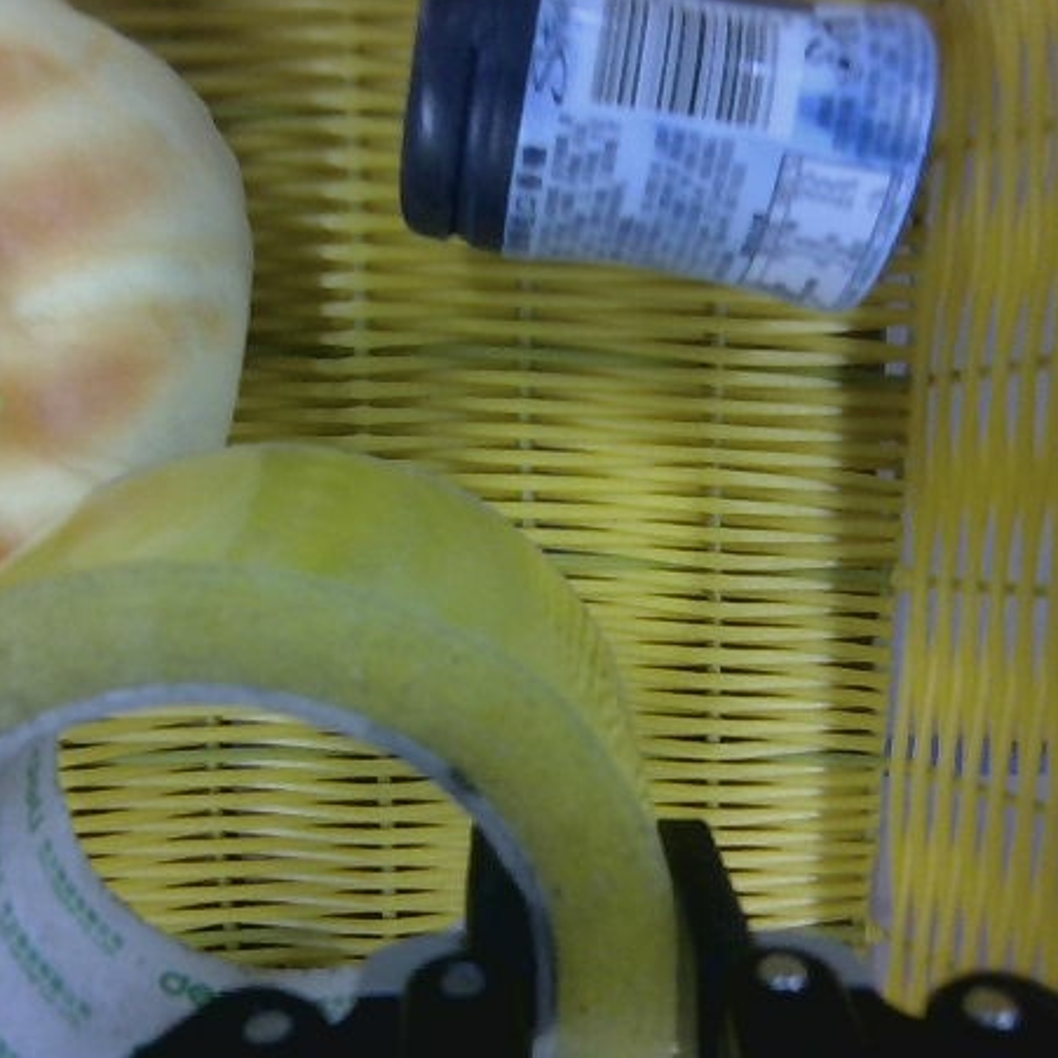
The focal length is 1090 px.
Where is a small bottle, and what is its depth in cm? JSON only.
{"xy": [669, 123], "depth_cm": 15.9}
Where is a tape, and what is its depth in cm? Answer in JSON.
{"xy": [224, 636], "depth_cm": 11.1}
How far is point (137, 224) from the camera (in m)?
0.170
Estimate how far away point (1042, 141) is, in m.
0.189
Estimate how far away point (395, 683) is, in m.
0.112
